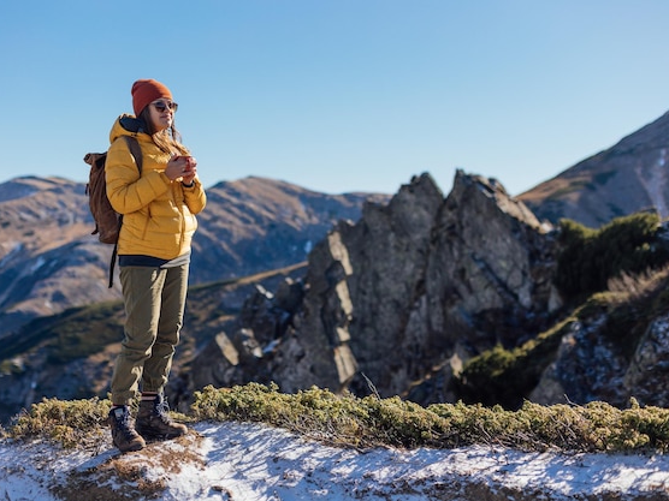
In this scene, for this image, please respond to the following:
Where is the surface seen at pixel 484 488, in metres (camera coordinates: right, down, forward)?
(1.31, 2.08, 5.16)

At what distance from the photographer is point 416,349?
3615 cm

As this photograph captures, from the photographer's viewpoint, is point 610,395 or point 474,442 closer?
point 474,442

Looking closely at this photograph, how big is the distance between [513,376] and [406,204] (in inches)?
975

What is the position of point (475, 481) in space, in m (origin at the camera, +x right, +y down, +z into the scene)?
(1.26, 2.06, 5.26)

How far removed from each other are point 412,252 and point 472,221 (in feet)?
24.3

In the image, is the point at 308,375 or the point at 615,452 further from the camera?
the point at 308,375

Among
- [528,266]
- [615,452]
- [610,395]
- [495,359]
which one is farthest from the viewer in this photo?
[528,266]

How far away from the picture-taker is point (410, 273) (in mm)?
41594

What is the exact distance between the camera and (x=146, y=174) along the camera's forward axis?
5.91 metres

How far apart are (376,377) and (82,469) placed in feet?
109

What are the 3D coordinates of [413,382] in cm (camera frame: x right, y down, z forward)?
(401, 674, 3002)

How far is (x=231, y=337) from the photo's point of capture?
146 ft

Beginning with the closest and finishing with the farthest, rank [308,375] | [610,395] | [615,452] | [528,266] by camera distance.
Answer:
1. [615,452]
2. [610,395]
3. [528,266]
4. [308,375]

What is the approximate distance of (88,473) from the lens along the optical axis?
5.69 m

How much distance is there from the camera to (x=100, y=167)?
20.4ft

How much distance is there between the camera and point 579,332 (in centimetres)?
1632

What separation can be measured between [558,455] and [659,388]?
6969 millimetres

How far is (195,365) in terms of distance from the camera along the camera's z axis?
40627 mm

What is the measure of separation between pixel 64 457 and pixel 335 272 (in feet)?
127

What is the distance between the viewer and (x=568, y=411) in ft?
19.7

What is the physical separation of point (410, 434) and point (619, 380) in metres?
9.67

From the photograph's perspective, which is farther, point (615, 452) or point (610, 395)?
point (610, 395)
